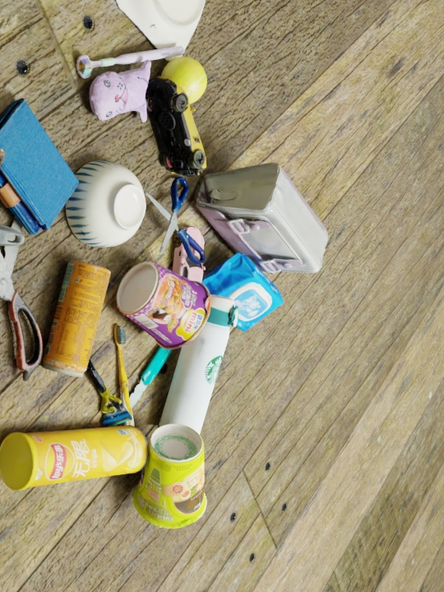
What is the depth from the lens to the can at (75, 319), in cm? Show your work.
Edges: (90, 264), (62, 373)
True size across the view ≈ 14.7 cm
Size in pixels = √((90 - 62)² + (373 - 264)²) = 113 px
Focal length ≈ 750 px
Depth = focal length · true size / size in pixels = 750 · 14.7 / 113 = 97.6 cm
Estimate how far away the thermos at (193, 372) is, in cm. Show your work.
Edges: (219, 296), (180, 424)
True size across the view ≈ 20.5 cm
Size in pixels = √((219 - 180)² + (424 - 296)²) = 134 px
Depth = focal length · true size / size in pixels = 750 · 20.5 / 134 = 114.7 cm
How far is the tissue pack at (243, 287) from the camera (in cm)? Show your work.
Edges: (223, 262), (264, 317)
True size across the view ≈ 11.2 cm
Size in pixels = √((264 - 223)² + (317 - 262)²) = 69 px
Depth = focal length · true size / size in pixels = 750 · 11.2 / 69 = 121.7 cm
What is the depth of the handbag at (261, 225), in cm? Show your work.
Edges: (226, 171), (313, 272)
True size across the view ≈ 21.1 cm
Size in pixels = √((313 - 226)² + (272 - 171)²) = 133 px
Depth = focal length · true size / size in pixels = 750 · 21.1 / 133 = 119.0 cm
